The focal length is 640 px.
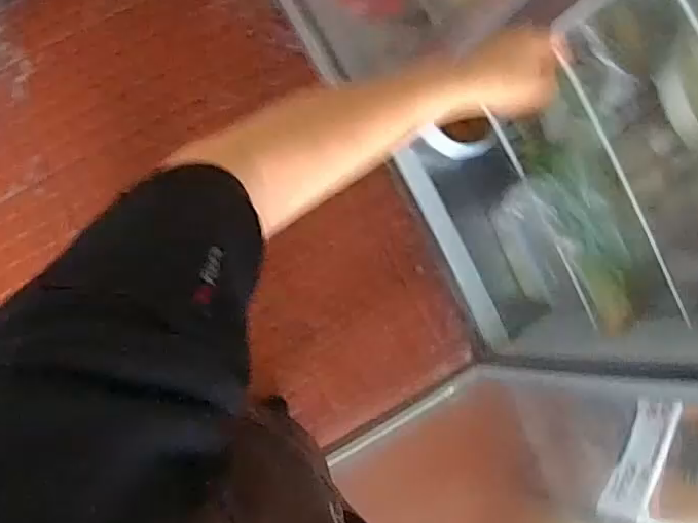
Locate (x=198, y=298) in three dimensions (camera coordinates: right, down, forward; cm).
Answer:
(-6.3, 1.6, 26.1)

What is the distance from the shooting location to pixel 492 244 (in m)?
1.416

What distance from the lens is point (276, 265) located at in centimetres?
139.6

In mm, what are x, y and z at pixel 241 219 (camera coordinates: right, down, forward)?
(-57, -22, 330)

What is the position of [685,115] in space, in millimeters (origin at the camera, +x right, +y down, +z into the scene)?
(547, -212, 893)

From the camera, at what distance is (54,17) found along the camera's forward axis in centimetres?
131.5

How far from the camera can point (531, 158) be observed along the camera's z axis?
3.534 ft

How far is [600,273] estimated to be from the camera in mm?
1089

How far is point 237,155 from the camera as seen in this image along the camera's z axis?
361 mm

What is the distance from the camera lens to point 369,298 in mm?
1491

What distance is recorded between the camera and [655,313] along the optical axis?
1.069 m

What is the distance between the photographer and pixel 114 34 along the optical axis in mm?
1363
